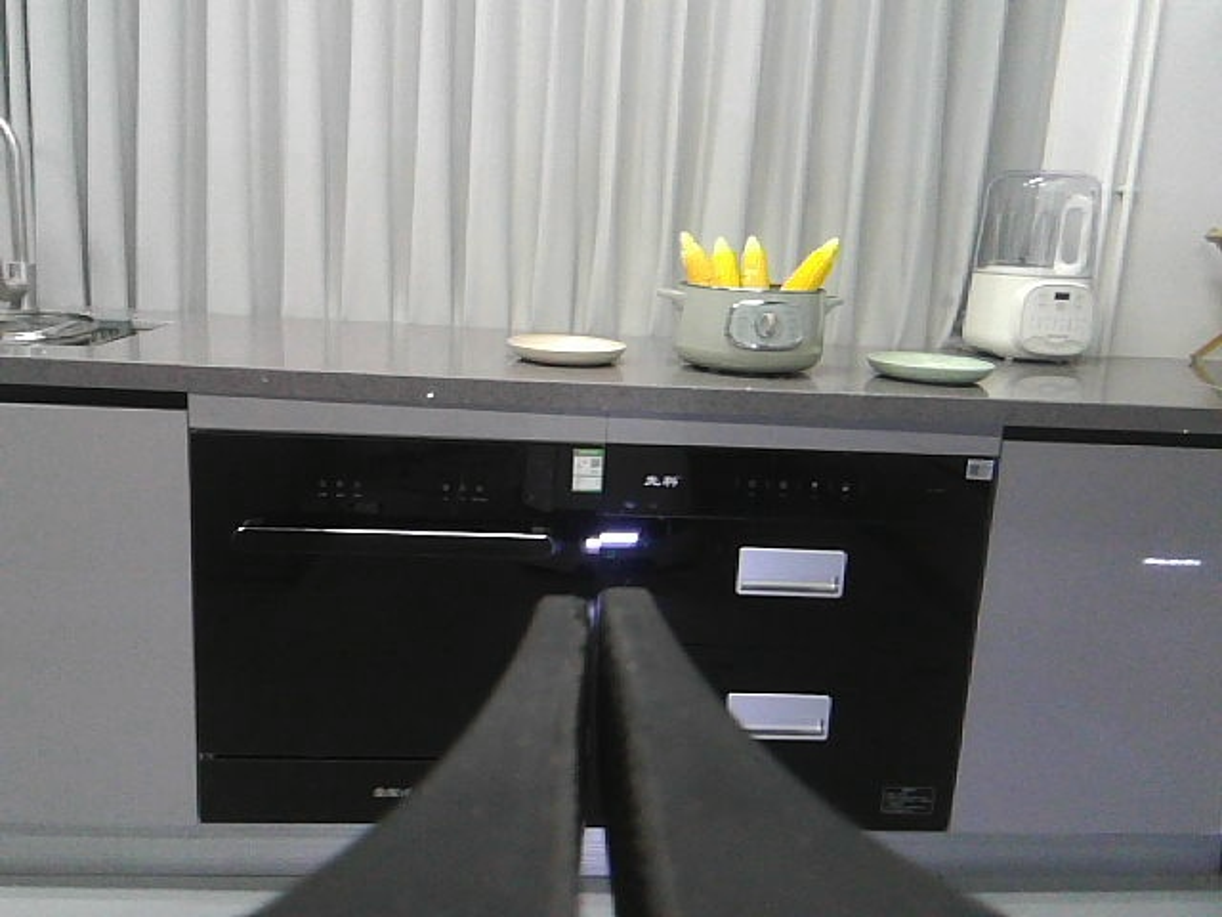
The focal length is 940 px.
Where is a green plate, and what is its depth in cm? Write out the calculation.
Location: (930, 367)
Opposite edges: (871, 368), (995, 368)
Apparent size = 995 − 871 = 124 px
Actual size ≈ 18.6 cm
Distance from the camera = focal length × actual size ÷ apparent size = 940 × 18.6 ÷ 124 = 141.0 cm
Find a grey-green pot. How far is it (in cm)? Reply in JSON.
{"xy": [747, 331], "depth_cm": 142.2}
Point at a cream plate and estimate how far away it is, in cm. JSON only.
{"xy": [566, 350], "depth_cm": 156.2}
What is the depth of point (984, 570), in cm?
144.1
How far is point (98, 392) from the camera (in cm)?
130.0
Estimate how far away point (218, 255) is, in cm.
189.9
